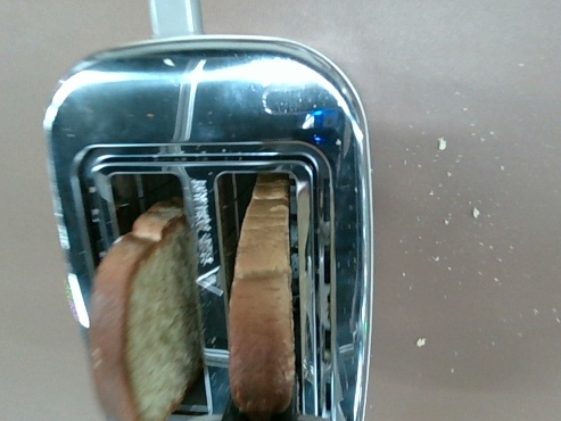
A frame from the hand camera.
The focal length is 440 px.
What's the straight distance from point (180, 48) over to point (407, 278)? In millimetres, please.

285 millimetres

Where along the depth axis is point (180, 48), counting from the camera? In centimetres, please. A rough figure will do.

19 centimetres

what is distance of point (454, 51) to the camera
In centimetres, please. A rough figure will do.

33 centimetres

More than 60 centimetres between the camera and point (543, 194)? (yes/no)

No

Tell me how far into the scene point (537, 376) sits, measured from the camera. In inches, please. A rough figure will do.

16 inches

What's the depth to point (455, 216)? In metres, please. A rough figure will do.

0.37 metres

